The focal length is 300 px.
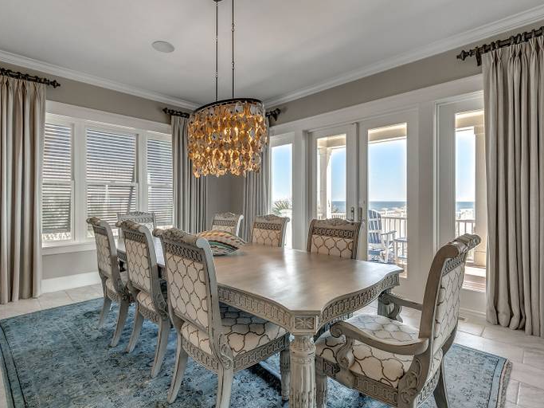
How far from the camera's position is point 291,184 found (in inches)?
179

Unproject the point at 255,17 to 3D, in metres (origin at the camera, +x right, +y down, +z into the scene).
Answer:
(-0.15, -1.62, 2.61)

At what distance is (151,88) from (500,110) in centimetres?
411

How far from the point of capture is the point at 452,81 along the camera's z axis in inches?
118

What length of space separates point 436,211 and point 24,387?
3690 mm

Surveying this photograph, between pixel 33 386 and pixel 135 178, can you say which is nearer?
pixel 33 386

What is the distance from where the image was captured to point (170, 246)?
1.58 m

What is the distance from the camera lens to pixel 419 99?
3.24 meters

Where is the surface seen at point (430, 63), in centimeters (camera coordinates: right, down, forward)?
(166, -148, 318)

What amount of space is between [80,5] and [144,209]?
2.70m

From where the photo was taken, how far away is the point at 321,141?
428 centimetres

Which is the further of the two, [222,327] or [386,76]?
[386,76]

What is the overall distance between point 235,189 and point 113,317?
3.00 m

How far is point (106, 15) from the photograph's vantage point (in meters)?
2.57

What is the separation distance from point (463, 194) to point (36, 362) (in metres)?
3.91

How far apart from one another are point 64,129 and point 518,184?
16.4 feet

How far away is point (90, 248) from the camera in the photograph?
4035 millimetres

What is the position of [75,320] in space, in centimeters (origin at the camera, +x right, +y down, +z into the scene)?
(-186, 111, 284)

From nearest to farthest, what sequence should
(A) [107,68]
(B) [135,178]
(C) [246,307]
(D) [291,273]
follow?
(C) [246,307] < (D) [291,273] < (A) [107,68] < (B) [135,178]

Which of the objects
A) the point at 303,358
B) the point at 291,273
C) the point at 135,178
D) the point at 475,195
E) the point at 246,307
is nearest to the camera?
the point at 303,358

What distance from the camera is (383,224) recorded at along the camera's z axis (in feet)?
12.0

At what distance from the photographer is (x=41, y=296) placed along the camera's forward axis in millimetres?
3550

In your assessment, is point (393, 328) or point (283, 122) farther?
point (283, 122)
